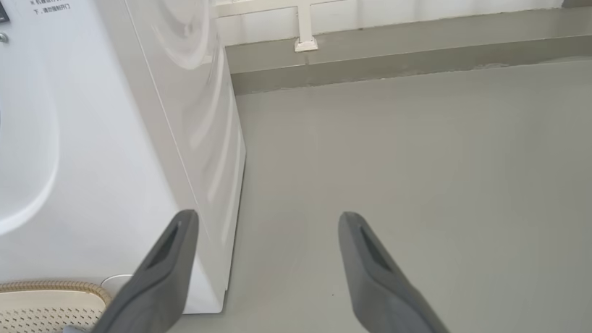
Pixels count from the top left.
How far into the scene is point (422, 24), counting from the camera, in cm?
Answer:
about 115.4 centimeters
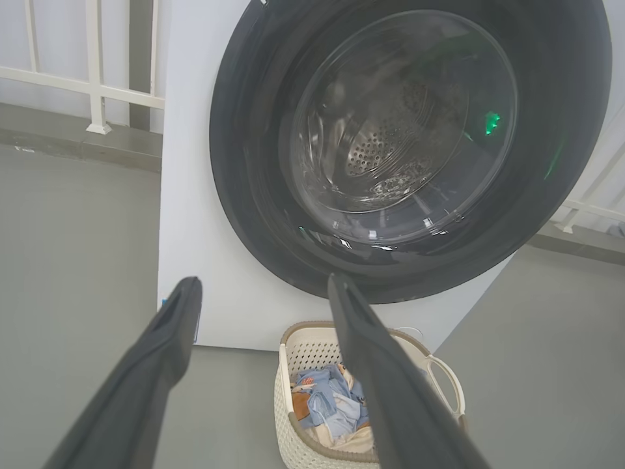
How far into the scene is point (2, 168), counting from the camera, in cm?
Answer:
about 82.9 centimeters
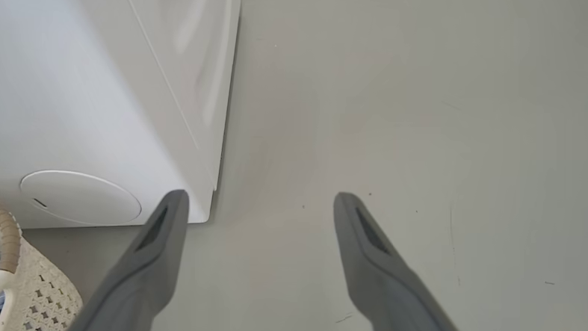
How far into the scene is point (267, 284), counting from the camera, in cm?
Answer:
about 34.1 centimeters
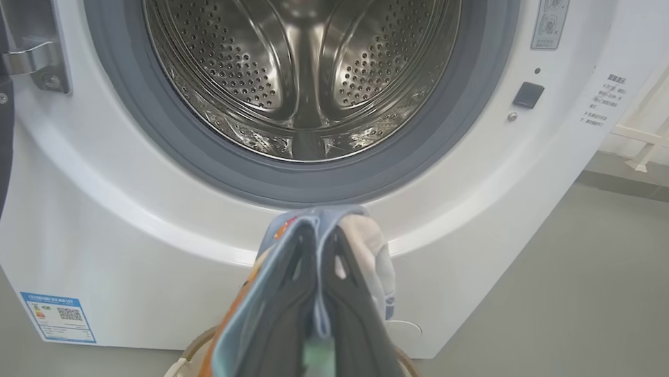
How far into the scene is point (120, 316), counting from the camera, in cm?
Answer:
about 40.6 centimeters
